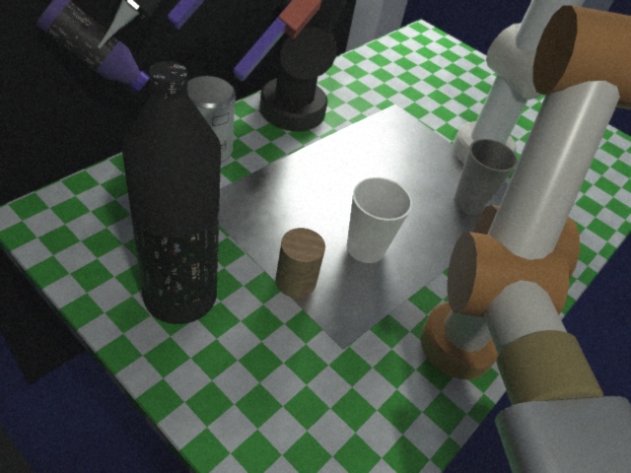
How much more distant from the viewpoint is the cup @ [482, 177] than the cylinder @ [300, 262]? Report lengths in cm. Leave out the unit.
14

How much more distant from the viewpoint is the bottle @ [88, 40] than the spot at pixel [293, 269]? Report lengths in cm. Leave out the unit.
11

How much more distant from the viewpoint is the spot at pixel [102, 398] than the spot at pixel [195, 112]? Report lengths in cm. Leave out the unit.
87

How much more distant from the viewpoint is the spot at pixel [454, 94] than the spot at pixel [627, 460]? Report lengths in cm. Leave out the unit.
72

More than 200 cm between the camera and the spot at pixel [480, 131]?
No.

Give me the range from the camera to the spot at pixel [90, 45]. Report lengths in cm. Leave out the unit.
77

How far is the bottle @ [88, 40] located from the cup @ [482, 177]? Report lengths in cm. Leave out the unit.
58

